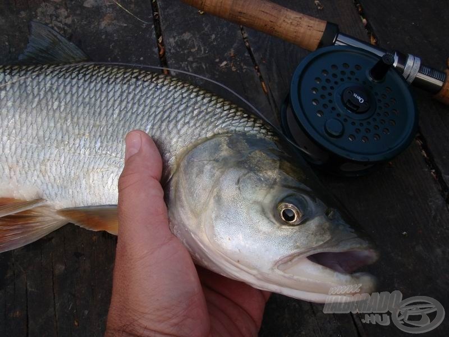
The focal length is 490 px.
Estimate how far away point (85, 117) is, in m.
0.284
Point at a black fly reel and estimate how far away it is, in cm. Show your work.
Position in the image: (349, 110)
Endpoints: (292, 84), (412, 139)
Apparent size = sqrt((412 - 292)^2 + (139 - 84)^2) = 132 px
Actual size ≈ 8.5 cm
Depth = focal length * actual size / apparent size = 490 * 8.5 / 132 = 31.6 cm
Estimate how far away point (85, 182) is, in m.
0.282
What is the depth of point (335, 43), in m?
0.327
